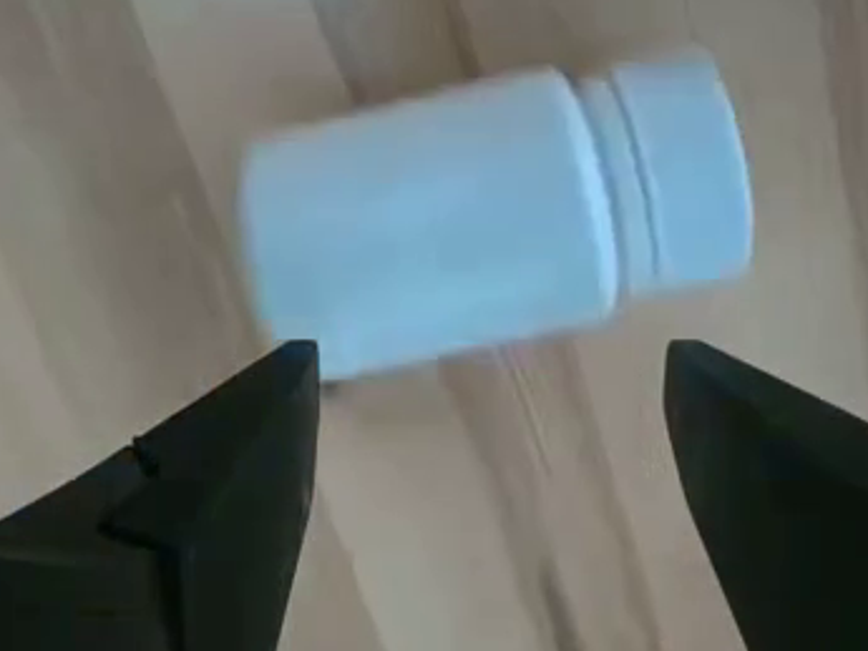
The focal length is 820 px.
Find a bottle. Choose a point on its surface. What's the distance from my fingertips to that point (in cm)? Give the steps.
Where the fingertips would meet: at (512, 387), depth ≈ 10.9 cm
Bottle: at (484, 209), depth ≈ 11.9 cm
Ahead = object depth - fingertip depth = 11.9 - 10.9 = 1.0 cm
Right of the fingertips ≈ -0.3 cm
Down from the fingertips ≈ -2.4 cm
Distance = sqrt(ahead^2 + right^2 + down^2) = sqrt(1.0^2 + (-0.3)^2 + (-2.4)^2) = 2.6 cm
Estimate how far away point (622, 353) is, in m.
0.159
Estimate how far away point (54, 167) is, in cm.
15.3
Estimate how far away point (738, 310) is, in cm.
15.5
